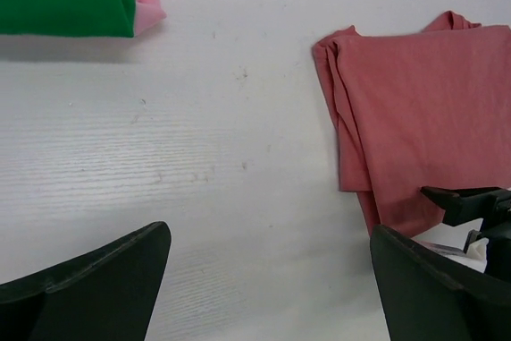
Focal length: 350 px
Input: Work out how far the gripper fingertips are from the red cloth at (425, 105). I need it in cm. Roughly is fine. Digits only.
Output: 31
